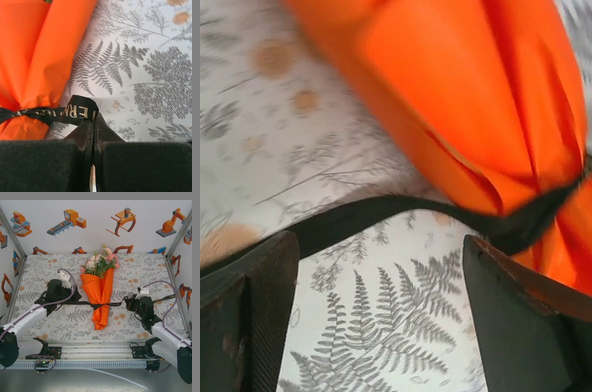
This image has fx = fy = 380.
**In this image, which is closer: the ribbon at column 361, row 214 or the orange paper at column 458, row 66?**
orange paper

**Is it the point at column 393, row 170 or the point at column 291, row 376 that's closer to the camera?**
point at column 291, row 376

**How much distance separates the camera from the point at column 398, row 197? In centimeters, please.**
28.4

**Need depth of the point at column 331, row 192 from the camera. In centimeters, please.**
27.0

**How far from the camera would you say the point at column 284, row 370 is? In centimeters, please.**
24.7

